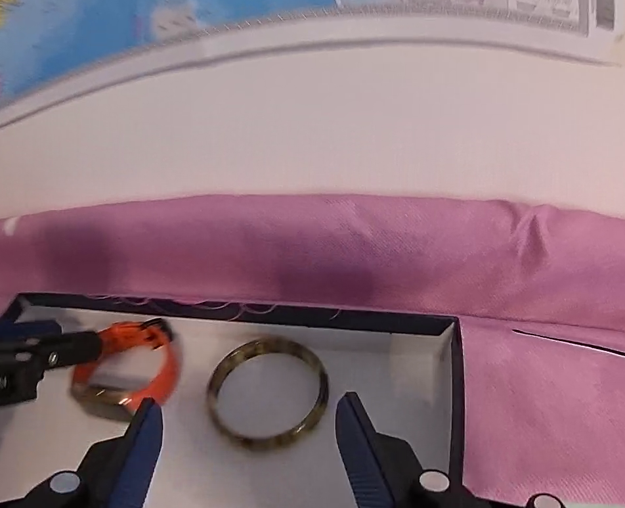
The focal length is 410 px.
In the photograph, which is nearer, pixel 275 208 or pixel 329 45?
pixel 329 45

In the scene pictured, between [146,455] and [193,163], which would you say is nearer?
[146,455]

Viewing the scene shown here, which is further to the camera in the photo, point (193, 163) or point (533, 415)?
point (193, 163)

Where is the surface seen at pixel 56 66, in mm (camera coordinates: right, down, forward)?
(-170, -140, 219)

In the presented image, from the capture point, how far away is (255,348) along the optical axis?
0.207 meters

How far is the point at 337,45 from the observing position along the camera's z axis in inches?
7.64

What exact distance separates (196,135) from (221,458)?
0.631 feet

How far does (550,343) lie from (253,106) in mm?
213

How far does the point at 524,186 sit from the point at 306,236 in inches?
5.53

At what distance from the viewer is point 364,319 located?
0.190 meters

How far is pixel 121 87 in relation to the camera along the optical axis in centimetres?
22.7

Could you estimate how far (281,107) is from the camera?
224mm

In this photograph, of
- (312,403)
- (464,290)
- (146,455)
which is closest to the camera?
(146,455)

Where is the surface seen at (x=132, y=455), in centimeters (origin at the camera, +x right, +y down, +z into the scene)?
(-4.2, 4.7, 7.9)

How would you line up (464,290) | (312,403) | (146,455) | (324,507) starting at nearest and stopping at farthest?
(146,455) → (324,507) → (312,403) → (464,290)

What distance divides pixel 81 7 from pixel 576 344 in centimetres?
35.3

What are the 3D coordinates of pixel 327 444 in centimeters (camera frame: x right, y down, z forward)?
(0.9, 8.6, 16.9)

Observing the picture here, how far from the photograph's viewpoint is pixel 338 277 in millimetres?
257

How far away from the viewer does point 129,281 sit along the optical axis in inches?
11.94

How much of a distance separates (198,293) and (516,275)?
222 mm

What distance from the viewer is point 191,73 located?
8.53 inches

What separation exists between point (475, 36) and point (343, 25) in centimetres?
6.8

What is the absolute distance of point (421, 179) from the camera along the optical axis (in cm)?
23.5
